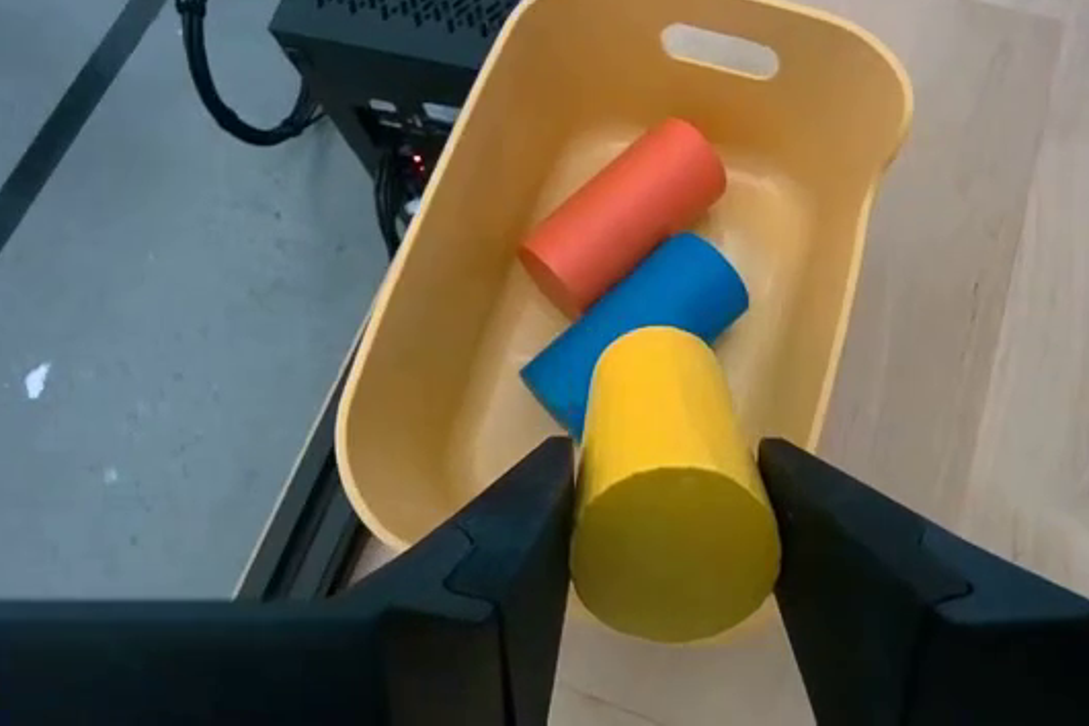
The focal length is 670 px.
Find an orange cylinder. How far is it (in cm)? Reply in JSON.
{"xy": [624, 204], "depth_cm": 17.8}
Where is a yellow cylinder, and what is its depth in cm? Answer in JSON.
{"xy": [667, 489], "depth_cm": 8.6}
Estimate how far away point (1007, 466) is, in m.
0.187
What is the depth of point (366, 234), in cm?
108.6
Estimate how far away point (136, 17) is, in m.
1.220
